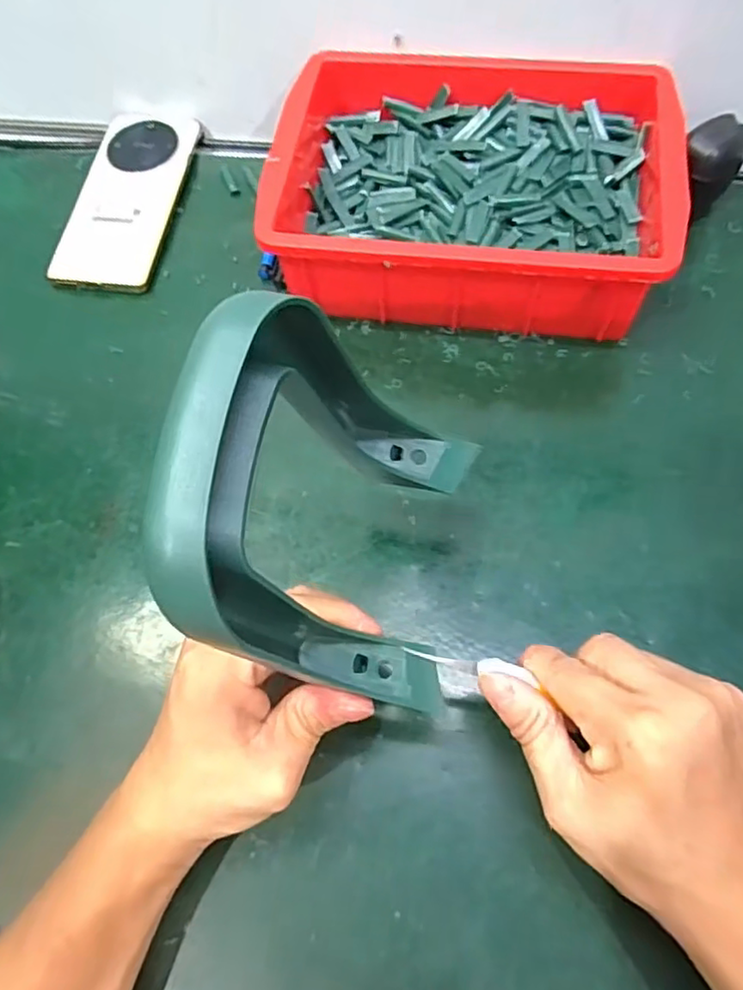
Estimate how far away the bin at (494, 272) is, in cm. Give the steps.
Opposite edges: (259, 180), (691, 207)
Real size across the line of sight ~ 29.2 cm
Size in pixels = sqrt((691 - 259)**2 + (207 - 180)**2) = 433 px
Focal length ~ 630 px
Depth = focal length * real size / size in pixels = 630 * 29.2 / 433 = 42.5 cm
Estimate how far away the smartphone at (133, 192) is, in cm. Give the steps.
Opposite edges: (154, 116), (94, 286)
Real size across the line of sight ~ 13.6 cm
Size in pixels = sqrt((154 - 94)**2 + (286 - 116)**2) = 180 px
Depth = focal length * real size / size in pixels = 630 * 13.6 / 180 = 47.6 cm
